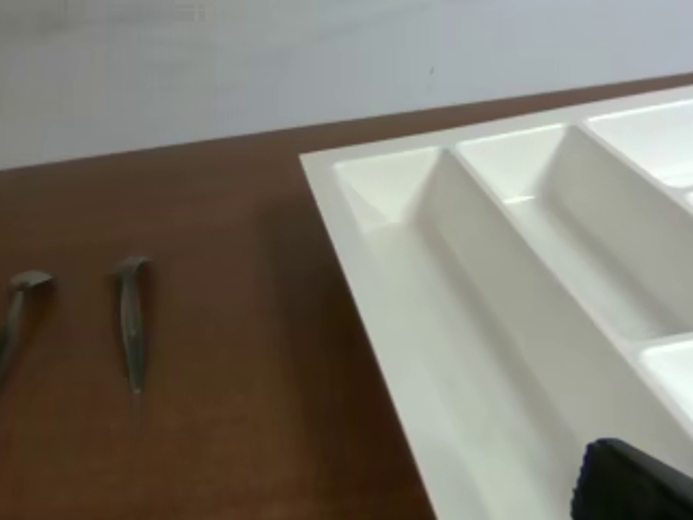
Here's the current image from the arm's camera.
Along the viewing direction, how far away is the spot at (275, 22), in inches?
22.6 inches
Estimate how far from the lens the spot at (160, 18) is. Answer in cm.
56.0 centimeters
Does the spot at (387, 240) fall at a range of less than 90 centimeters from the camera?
yep
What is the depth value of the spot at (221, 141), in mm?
613 millimeters
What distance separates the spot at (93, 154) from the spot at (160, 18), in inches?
5.5 inches
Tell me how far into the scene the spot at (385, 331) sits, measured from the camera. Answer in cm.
30.6 centimeters
